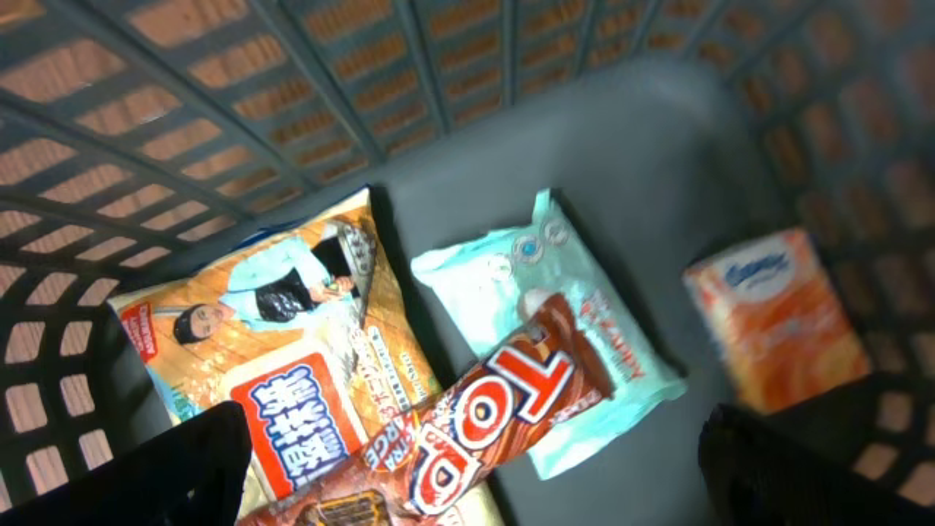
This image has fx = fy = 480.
Test item: indicate whether the teal packet is located left or right of the gripper.
right
How far do the fingertips need to slide left or right to match up with the red-orange candy wrapper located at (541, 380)? (in cm) Roughly is fine. Positive means left.
-3
Forward distance along the gripper's axis, fingertips to the red-orange candy wrapper? (in cm) Roughly is fine.
9
